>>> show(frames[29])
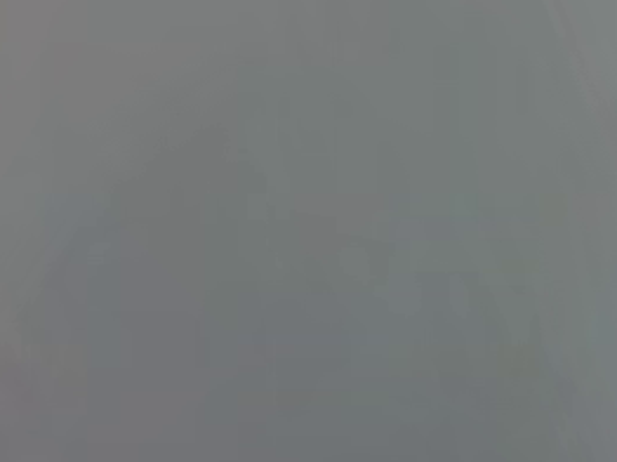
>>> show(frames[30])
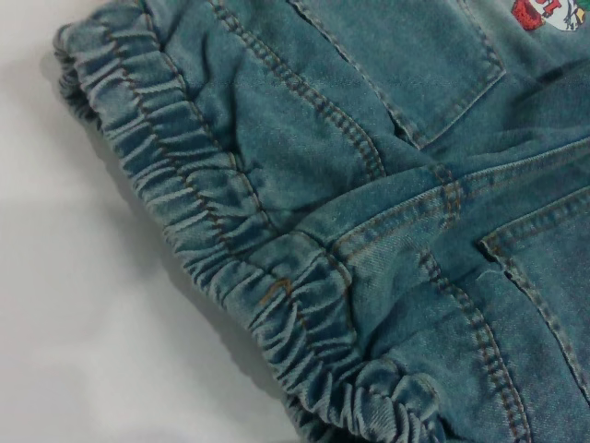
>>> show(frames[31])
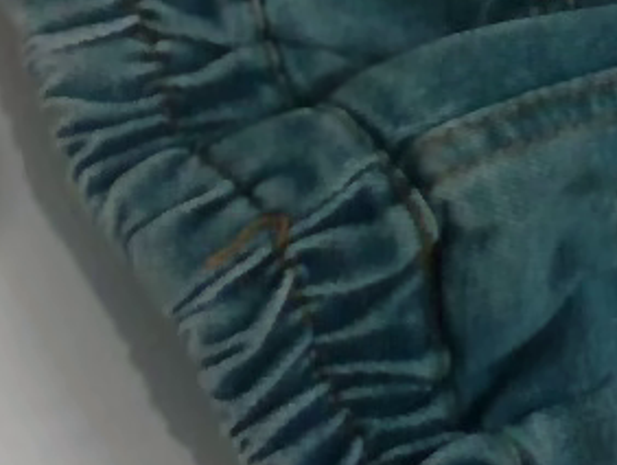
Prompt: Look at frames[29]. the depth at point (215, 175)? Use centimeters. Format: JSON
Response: {"result_cm": 33.3}

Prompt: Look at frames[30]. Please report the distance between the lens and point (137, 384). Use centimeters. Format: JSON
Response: {"result_cm": 24.2}

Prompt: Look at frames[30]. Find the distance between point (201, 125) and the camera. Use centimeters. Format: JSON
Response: {"result_cm": 27.1}

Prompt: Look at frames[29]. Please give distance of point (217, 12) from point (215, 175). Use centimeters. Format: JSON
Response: {"result_cm": 3.8}

